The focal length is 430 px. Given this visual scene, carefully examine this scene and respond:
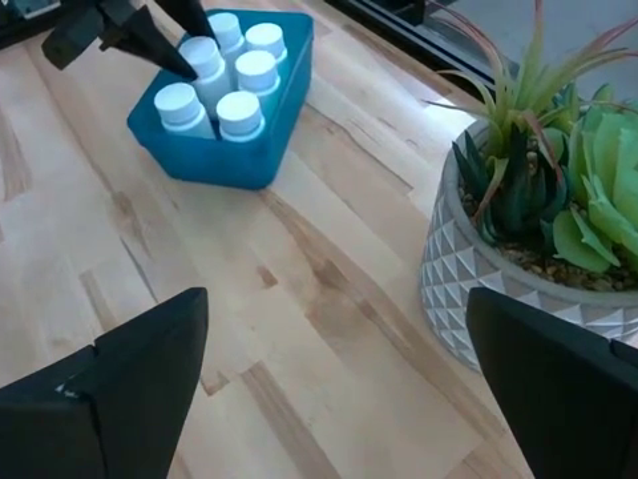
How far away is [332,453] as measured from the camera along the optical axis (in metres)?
0.273

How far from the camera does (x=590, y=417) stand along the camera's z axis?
0.070 meters

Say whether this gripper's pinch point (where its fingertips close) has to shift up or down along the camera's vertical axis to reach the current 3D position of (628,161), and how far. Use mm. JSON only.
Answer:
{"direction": "up", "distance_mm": 50}

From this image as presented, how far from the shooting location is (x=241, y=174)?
37.5cm

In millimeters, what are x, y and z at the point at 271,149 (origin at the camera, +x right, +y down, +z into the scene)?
(-40, -77, 367)

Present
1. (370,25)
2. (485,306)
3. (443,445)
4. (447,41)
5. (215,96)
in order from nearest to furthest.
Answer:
(485,306), (443,445), (215,96), (447,41), (370,25)

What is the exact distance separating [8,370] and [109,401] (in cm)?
33.6

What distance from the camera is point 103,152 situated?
438 millimetres

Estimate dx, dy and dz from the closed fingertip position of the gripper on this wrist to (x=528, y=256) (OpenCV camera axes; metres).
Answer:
(0.090, -0.010, 0.094)

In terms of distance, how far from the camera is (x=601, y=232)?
176 millimetres

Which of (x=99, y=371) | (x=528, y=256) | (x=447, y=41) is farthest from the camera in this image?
(x=447, y=41)

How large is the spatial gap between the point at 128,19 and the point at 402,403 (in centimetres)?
34.0

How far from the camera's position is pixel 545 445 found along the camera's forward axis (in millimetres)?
81

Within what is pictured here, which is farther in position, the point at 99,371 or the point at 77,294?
the point at 77,294

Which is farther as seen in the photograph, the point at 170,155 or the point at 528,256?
the point at 170,155

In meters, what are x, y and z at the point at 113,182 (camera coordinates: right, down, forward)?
(-0.200, -0.055, 0.413)

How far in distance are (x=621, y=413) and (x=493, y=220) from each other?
0.458 ft

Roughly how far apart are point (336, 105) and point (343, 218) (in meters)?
0.145

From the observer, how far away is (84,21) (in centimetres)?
29.6

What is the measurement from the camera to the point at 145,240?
37.3 centimetres

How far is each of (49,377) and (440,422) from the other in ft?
0.869

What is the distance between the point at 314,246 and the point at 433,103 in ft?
0.674

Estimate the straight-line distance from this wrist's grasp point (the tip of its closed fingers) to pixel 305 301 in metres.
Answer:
0.225

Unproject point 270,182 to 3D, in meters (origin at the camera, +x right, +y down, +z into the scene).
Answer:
(-0.045, -0.052, 0.397)

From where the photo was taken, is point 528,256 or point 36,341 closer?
point 528,256

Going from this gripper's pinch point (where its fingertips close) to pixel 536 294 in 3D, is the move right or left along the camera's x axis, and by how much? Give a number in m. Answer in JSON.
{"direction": "right", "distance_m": 0.088}

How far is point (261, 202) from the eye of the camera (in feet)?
1.266
